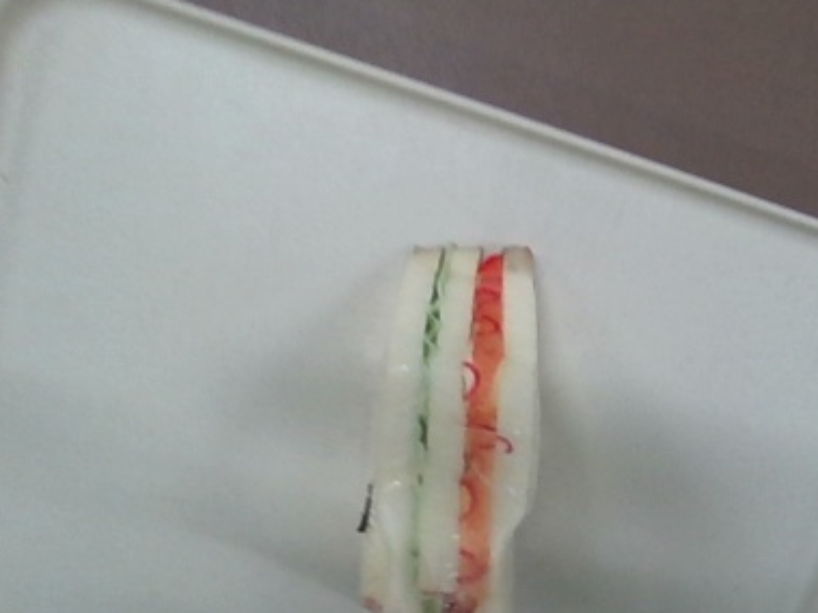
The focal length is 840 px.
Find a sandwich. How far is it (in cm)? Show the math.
Pixel: (456, 452)
Edges: (375, 447), (535, 469)
Apparent span = sqrt((535 - 375)^2 + (469 - 447)^2) = 162 px
Physical span ≈ 5.2 cm
Distance = focal length * physical span / apparent span = 840 * 5.2 / 162 = 27.0 cm
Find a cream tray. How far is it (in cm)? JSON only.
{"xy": [141, 294], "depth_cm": 31.5}
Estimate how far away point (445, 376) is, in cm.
28.0
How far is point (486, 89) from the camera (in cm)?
31.0
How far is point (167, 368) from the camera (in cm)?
32.2
